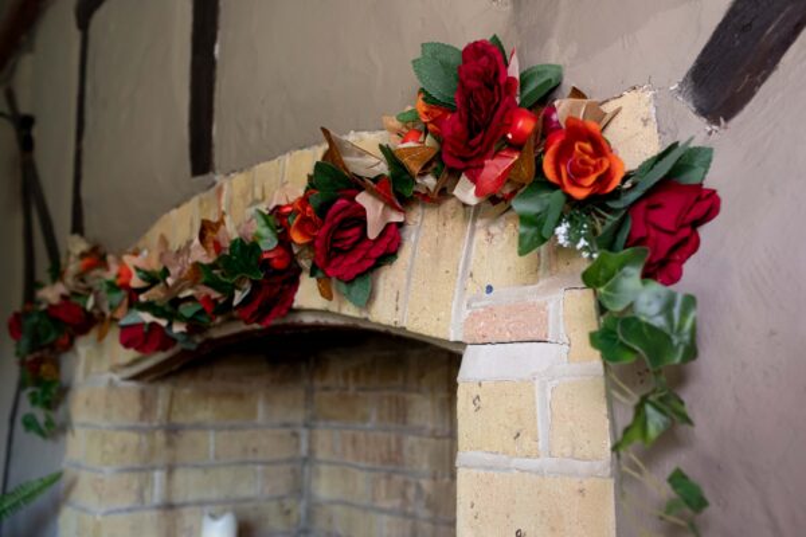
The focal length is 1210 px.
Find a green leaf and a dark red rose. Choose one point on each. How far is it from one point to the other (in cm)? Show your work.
Green leaf: pixel (661, 326), depth ~ 121.1 cm
Dark red rose: pixel (478, 108), depth ~ 136.8 cm
Gap across the image ~ 29.5 cm
Depth gap = 136.8 - 121.1 = 15.7 cm
Distance = sqrt(gap across the image**2 + depth gap**2) = sqrt(29.5**2 + 15.7**2) = 33.4 cm
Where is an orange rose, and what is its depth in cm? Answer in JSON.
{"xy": [582, 160], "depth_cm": 127.8}
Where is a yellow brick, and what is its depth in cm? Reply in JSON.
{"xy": [437, 269], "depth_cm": 149.6}
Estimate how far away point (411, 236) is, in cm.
153.7
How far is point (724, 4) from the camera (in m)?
1.280
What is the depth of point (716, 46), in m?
1.286
